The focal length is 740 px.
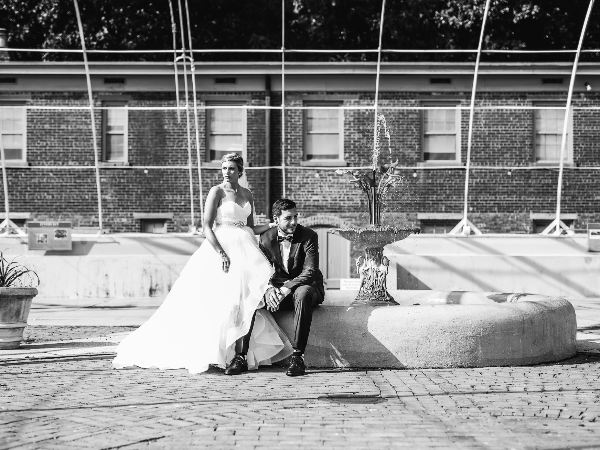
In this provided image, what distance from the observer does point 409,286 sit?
17007 millimetres

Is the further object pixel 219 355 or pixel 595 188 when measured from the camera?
pixel 595 188

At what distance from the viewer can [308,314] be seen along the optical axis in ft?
21.7

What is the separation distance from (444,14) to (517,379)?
2394 cm

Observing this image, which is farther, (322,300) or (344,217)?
(344,217)

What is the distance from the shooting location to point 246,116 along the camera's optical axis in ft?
69.8

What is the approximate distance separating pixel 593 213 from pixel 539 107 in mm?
3407

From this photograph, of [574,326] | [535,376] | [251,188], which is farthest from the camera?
[251,188]

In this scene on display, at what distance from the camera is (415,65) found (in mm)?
20862

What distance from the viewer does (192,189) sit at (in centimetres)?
1943

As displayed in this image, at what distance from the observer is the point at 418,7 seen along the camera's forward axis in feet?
91.9

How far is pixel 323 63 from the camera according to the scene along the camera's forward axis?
20.7 m

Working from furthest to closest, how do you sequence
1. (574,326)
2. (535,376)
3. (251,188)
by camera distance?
(251,188) > (574,326) > (535,376)

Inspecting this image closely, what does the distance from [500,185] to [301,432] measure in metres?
17.9

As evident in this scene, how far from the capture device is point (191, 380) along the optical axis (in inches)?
246

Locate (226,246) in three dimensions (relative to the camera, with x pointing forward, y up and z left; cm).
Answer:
(707, -20, 71)

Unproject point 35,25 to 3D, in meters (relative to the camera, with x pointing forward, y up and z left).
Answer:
(28.39, 7.74, 10.26)

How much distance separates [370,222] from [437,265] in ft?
28.2

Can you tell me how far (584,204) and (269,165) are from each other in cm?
908

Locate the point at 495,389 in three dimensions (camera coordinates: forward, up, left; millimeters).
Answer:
(5749, -1278, -1521)

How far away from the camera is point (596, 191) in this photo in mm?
21172

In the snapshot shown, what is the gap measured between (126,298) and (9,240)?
3449 mm
